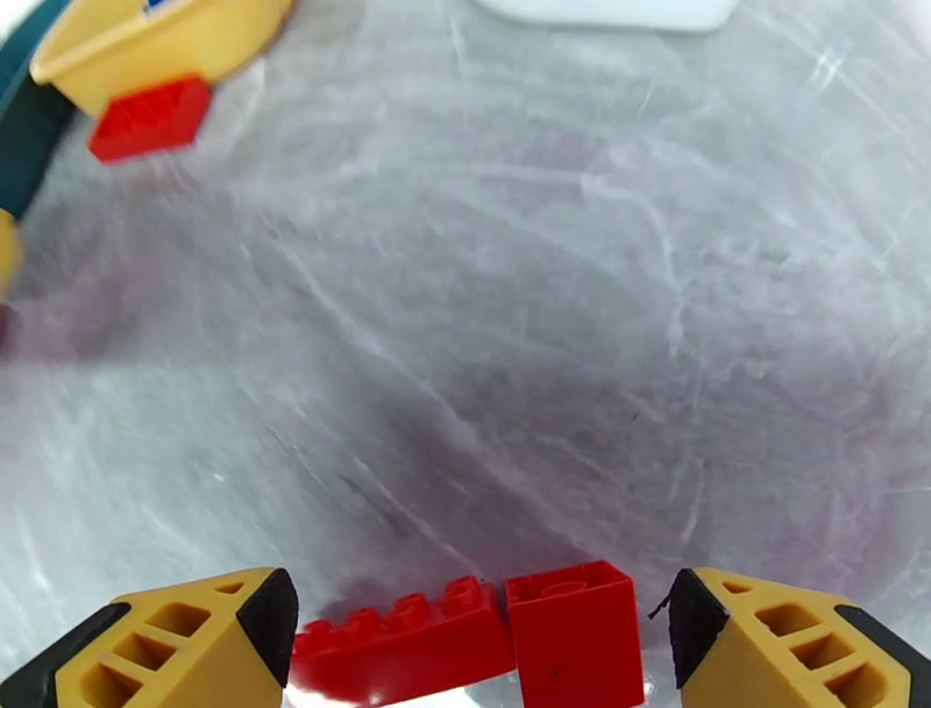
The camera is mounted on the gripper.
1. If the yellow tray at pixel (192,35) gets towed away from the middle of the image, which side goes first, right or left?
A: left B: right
A
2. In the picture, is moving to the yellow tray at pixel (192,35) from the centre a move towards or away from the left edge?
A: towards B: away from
A
